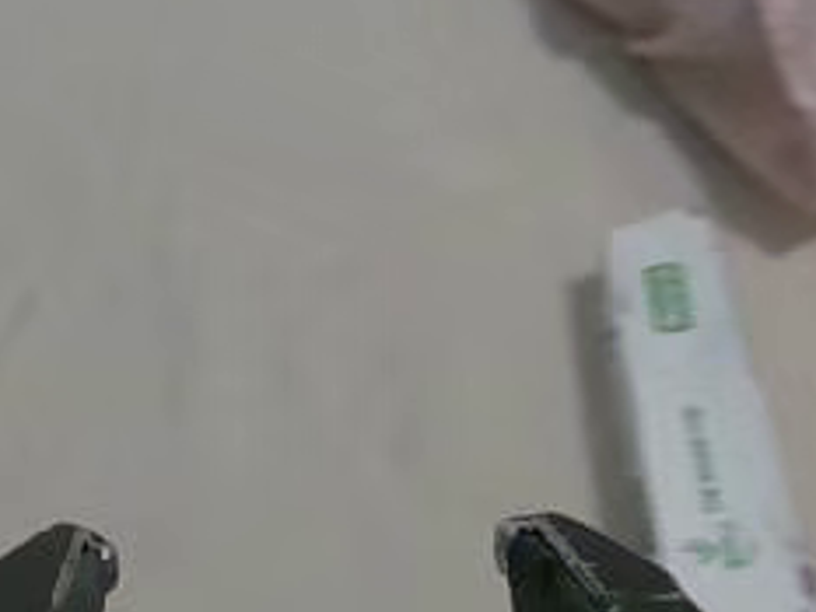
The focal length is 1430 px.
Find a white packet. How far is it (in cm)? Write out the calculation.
Position in the image: (716, 438)
Edge pixels: (632, 478), (774, 441)
Apparent span = sqrt((774 - 632)^2 + (478 - 441)^2) = 147 px
Real span ≈ 4.2 cm
Depth = focal length * real span / apparent span = 1430 * 4.2 / 147 = 40.9 cm
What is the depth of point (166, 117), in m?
0.543
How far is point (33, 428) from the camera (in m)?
0.485
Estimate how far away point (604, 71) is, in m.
0.497
